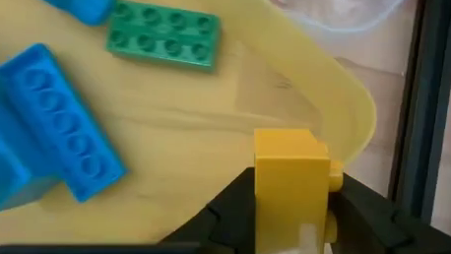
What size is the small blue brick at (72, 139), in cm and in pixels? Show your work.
True size ≈ 9.6 cm
Opposite edges: (18, 56), (104, 188)
Apparent size = √((104 − 18)² + (188 − 56)²) = 158 px
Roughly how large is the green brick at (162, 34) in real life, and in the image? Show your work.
True size ≈ 6.4 cm
Opposite edges: (109, 25), (217, 44)
Apparent size = √((217 − 109)² + (44 − 25)²) = 110 px
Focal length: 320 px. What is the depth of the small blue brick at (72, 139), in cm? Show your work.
Distance = focal length × true size ÷ apparent size = 320 × 9.6 ÷ 158 = 19.4 cm
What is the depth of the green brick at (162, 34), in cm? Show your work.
Distance = focal length × true size ÷ apparent size = 320 × 6.4 ÷ 110 = 18.6 cm
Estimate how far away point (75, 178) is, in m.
0.19
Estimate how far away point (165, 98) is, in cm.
20.8
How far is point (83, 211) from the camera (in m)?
0.20
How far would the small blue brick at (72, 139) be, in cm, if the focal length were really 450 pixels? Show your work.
Distance = focal length × true size ÷ apparent size = 450 × 9.6 ÷ 158 = 27.3 cm
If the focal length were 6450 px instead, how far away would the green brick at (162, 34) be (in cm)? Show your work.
Distance = focal length × true size ÷ apparent size = 6450 × 6.4 ÷ 110 = 375.3 cm
